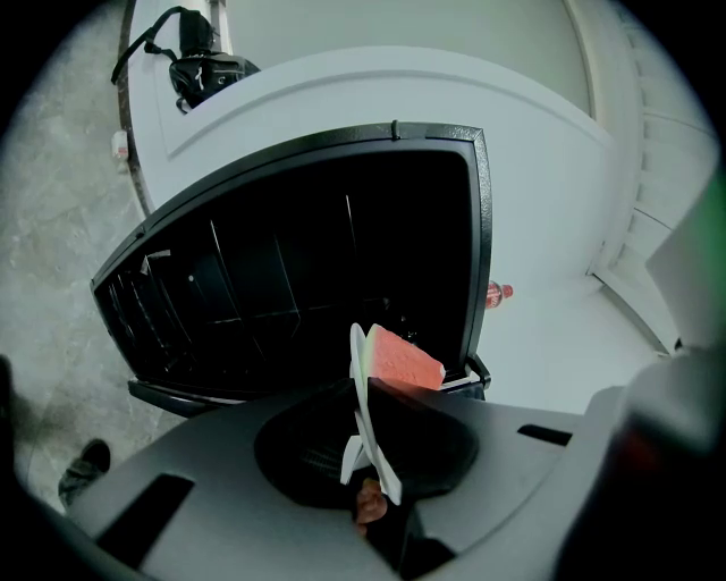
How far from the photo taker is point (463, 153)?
0.149 metres

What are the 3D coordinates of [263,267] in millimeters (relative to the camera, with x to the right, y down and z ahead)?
(-287, -72, 455)

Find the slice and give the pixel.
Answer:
[405,360]

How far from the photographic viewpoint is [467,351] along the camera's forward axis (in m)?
0.255

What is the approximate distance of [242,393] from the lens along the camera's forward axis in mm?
275

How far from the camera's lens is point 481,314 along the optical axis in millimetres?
229

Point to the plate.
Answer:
[365, 414]

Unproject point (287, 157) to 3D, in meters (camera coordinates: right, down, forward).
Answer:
(-0.079, -0.143, 0.145)

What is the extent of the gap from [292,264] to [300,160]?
0.343 metres

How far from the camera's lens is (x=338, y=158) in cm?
15.0

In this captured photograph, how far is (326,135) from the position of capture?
5.48 inches

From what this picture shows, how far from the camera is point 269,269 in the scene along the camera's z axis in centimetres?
45.9

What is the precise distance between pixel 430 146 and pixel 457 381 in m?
0.343

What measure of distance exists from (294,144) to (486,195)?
0.746 feet

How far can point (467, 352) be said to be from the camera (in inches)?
10.09

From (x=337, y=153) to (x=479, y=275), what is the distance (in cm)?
22.6
